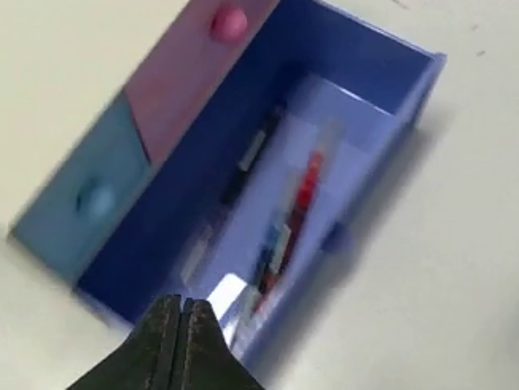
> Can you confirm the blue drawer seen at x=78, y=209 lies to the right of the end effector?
no
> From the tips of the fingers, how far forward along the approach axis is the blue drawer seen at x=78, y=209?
108 mm
